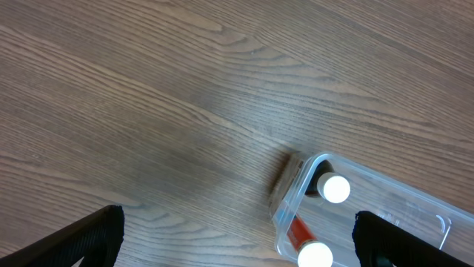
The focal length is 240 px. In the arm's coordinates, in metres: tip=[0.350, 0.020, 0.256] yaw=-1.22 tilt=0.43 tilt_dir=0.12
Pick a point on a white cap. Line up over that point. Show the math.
White cap: pixel (315, 255)
Spot straight below the gripper: (218, 150)
Gap right in the image ≈ 0.090 m
Gap up in the image ≈ -0.087 m
Image right, in the arm's axes = (cos(yaw), sin(yaw)) = (cos(-1.22), sin(-1.22)) = (0.344, -0.939)
Image up, in the arm's axes = (-sin(yaw), cos(yaw)) = (0.939, 0.344)
Move = gap right × image right + gap up × image up = 0.090 × (0.344, -0.939) + (-0.087) × (0.939, 0.344) = (-0.051, -0.114) m
Target = tip + move = (0.350, 0.020) + (-0.051, -0.114) = (0.299, -0.094) m
Distance to move = √((-0.051)² + (-0.114)²) = 0.125 m
Lined up already (within 0.02 m)? 0.125 ≥ 0.02, so no
